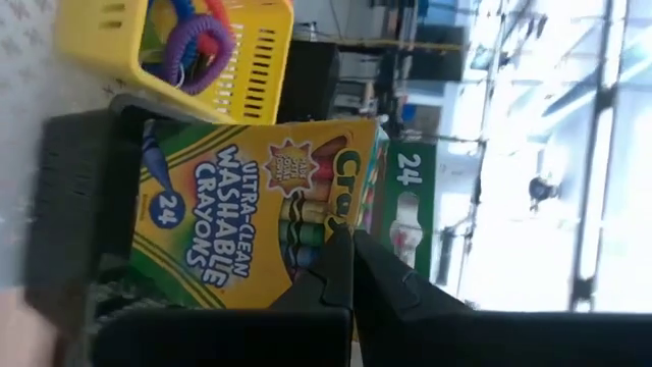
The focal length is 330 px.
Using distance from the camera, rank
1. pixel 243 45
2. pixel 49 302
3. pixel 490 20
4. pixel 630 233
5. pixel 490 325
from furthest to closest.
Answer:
pixel 490 20, pixel 630 233, pixel 243 45, pixel 49 302, pixel 490 325

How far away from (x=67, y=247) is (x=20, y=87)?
7.2 centimetres

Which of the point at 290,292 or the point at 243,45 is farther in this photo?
the point at 243,45

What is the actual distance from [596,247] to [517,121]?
3.787ft

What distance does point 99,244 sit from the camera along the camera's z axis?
0.13 m

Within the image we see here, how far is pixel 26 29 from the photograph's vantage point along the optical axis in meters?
0.14

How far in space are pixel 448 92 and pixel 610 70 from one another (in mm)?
1201

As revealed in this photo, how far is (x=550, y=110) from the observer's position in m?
2.76

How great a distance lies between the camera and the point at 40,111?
0.15 metres

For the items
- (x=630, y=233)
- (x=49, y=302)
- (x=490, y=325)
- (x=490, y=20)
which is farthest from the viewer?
(x=490, y=20)

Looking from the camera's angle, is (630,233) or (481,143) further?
(481,143)

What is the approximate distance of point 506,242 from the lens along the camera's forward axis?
9.019ft

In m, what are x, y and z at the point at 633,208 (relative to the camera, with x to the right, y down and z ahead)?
(2.258, 0.161, 2.378)

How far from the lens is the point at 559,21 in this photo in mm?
2800

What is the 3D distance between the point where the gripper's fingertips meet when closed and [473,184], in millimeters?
3122

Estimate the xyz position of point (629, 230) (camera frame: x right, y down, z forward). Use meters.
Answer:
(2.217, 0.323, 2.365)

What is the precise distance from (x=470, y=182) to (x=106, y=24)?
3142 mm

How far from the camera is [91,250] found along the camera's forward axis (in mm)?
133

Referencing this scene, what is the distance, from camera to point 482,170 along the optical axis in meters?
2.90

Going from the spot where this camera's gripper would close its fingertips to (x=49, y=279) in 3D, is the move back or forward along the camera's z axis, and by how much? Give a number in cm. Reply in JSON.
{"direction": "forward", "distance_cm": 3.3}

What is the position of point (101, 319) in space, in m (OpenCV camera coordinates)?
(-0.089, 0.054, 0.132)

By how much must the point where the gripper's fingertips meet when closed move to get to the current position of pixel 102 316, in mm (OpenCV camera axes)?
(-100, 34, 22)

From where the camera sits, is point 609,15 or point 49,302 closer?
point 49,302

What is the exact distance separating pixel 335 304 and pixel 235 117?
0.772 feet

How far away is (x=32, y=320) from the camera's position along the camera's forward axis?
0.533 feet

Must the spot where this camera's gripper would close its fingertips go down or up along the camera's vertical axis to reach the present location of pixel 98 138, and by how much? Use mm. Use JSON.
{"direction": "up", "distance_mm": 38}

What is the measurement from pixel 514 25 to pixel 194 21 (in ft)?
11.74
